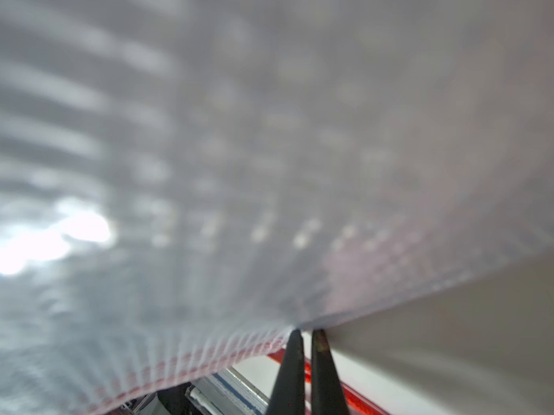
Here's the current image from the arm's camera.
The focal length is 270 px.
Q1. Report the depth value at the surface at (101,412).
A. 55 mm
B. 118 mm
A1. B

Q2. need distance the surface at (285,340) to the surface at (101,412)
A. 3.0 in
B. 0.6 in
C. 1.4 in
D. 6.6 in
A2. A

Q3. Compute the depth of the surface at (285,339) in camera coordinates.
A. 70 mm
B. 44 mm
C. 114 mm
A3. C

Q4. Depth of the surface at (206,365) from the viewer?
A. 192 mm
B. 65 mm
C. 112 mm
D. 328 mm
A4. C

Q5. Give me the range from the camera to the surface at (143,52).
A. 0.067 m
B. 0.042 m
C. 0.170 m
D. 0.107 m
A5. B

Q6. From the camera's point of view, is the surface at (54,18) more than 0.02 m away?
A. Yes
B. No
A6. A

